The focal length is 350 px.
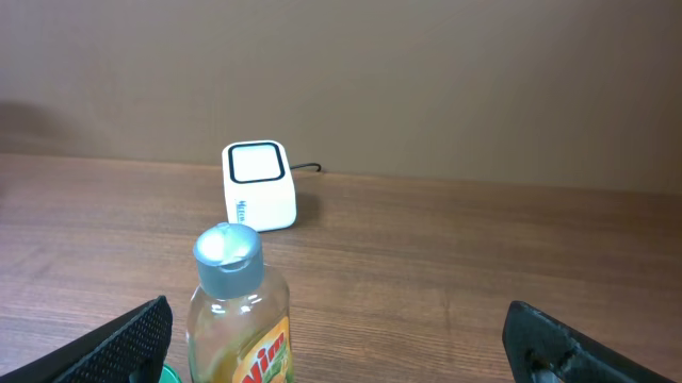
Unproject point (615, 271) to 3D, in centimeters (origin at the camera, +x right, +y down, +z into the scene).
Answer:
(32.0, 9.4, 39.4)

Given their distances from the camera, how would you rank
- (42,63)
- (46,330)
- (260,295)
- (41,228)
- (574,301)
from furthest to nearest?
(42,63), (41,228), (574,301), (46,330), (260,295)

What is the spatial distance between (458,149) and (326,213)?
0.836 ft

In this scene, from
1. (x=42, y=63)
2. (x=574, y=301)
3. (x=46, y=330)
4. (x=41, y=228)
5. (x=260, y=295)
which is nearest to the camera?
(x=260, y=295)

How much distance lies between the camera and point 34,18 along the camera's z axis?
0.585 metres

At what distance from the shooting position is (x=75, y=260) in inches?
15.90

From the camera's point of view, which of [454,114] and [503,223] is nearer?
[503,223]

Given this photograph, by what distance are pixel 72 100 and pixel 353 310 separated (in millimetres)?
664

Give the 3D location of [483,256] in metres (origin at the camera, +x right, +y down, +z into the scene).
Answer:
(0.177, 0.080, 0.418)

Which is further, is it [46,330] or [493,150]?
[493,150]

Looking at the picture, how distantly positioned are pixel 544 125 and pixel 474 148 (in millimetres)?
108

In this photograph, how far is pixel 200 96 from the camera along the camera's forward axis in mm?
606

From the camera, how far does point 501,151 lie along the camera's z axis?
57.3 centimetres

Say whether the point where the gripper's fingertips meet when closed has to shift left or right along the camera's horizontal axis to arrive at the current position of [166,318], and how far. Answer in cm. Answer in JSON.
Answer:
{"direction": "left", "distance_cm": 4.6}

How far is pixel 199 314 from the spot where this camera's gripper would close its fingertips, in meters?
0.100

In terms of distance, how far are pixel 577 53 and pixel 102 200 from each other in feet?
2.440

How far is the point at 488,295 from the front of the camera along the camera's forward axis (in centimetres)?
35.9

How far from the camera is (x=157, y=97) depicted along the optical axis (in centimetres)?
61.8

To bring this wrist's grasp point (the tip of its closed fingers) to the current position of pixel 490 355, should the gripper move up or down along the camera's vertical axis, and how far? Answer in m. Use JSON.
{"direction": "down", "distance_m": 0.107}

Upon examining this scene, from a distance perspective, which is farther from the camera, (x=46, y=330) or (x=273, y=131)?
(x=273, y=131)

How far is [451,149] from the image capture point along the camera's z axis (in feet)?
1.916

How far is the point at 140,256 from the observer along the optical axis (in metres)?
0.411

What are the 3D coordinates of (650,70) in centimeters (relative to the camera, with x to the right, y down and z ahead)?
(44.6, -17.1, 48.8)

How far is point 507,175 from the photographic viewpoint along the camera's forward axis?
59.0 cm

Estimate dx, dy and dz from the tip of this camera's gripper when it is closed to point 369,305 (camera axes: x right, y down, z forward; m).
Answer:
(0.032, 0.080, 0.250)

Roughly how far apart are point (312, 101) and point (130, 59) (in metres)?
0.327

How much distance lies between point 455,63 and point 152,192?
20.44 inches
